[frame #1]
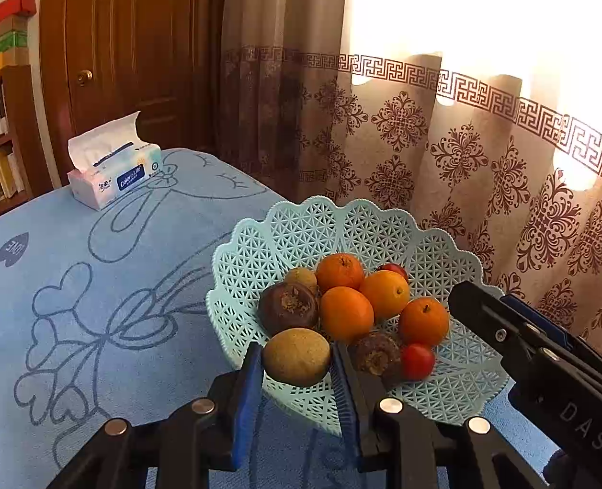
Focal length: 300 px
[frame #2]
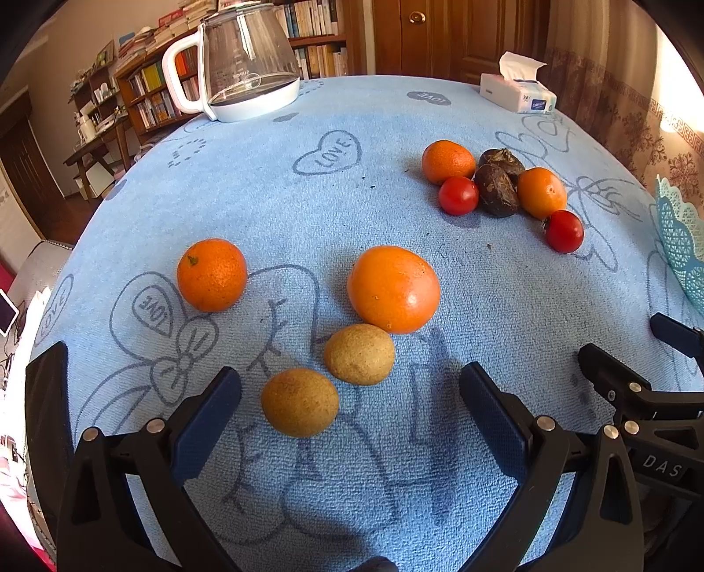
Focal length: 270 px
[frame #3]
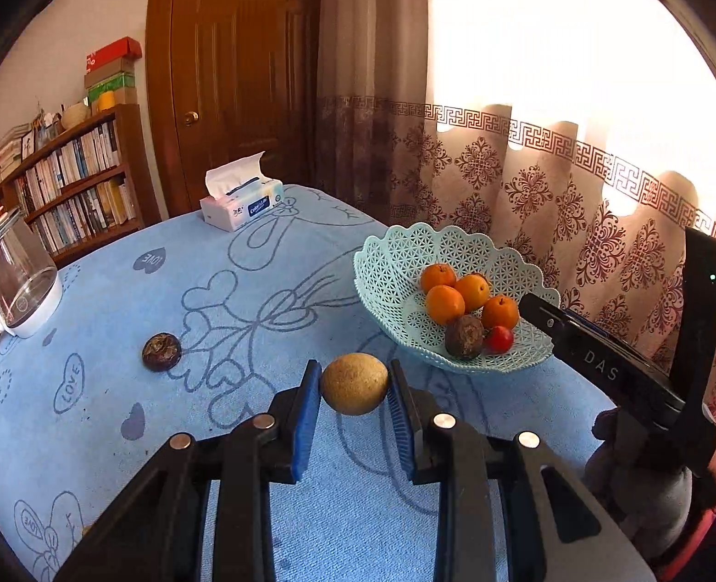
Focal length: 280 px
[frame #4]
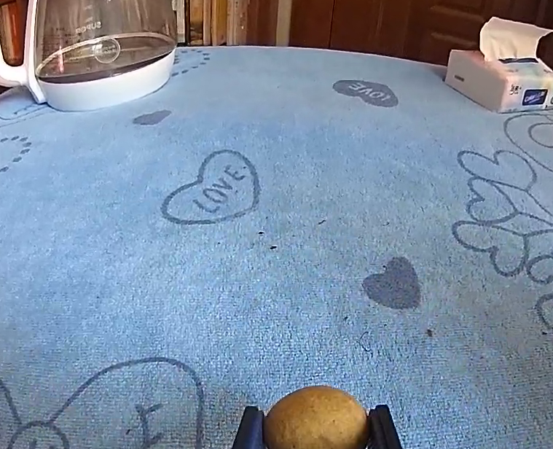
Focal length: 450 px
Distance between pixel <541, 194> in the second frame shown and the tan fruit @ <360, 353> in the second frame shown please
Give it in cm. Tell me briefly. Looks like 16.2 centimeters.
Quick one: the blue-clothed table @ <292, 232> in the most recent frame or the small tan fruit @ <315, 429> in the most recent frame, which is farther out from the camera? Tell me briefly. The blue-clothed table is deeper.
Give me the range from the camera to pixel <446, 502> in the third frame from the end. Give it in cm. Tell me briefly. About 7.5 centimeters.
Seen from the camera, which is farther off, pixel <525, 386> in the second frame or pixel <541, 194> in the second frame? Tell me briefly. Looks like pixel <541, 194> in the second frame.
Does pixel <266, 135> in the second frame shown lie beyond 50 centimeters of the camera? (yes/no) no
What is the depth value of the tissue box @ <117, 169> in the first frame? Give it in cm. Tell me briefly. Its depth is about 33.7 centimeters.
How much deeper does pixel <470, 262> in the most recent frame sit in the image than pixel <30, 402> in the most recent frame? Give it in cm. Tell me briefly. Around 8.3 centimeters deeper.
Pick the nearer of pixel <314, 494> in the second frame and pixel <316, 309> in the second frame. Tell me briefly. It's pixel <314, 494> in the second frame.
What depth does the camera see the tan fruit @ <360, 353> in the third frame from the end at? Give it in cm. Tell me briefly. I'd estimate 9.9 centimeters.
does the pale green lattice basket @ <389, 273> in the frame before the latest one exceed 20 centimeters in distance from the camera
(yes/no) yes
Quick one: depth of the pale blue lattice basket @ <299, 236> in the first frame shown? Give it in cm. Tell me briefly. Roughly 26.2 centimeters from the viewpoint.
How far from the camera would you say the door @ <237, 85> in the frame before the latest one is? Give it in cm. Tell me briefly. I'd say 94.6 centimeters.
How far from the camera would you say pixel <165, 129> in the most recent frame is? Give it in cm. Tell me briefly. Approximately 34.9 centimeters.
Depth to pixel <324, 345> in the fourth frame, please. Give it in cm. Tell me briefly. Depth: 18.8 centimeters.
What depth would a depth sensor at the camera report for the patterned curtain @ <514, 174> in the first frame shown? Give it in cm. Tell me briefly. Around 36.8 centimeters.
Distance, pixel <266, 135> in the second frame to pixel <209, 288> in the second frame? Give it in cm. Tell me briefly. It comes to 21.9 centimeters.
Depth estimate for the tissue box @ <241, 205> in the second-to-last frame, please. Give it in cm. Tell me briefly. About 41.2 centimeters.
